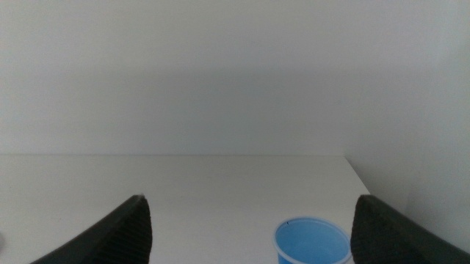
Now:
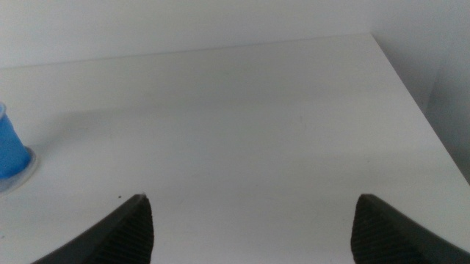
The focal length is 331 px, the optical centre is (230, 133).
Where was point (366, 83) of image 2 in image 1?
[340, 199]
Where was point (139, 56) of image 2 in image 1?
[130, 153]
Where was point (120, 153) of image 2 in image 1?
hidden
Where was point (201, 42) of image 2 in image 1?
[190, 147]
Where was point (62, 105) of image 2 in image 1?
[43, 192]
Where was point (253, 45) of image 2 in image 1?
[238, 154]
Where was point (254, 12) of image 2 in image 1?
[241, 126]
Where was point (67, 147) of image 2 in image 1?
[39, 234]
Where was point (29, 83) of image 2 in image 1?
[16, 168]
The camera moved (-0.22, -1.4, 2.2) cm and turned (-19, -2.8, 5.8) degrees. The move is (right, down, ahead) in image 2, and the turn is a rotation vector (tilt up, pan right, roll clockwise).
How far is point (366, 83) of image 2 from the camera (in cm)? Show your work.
In image 1: (340, 199)
Lens distortion: small
With the camera's turn undone = (340, 199) rotated by (19, 2.8, -5.8) degrees = (358, 76)
Disparity in x = 358 - 366 = -8 px, too small to triangulate
Depth by eye: about 48.7 cm
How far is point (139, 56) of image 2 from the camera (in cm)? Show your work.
In image 1: (130, 153)
Lens distortion: small
With the camera's turn undone = (130, 153) rotated by (19, 2.8, -5.8) degrees = (142, 51)
Disparity in y = 51 - 56 = -5 px, too small to triangulate
Depth by eye: about 64.9 cm
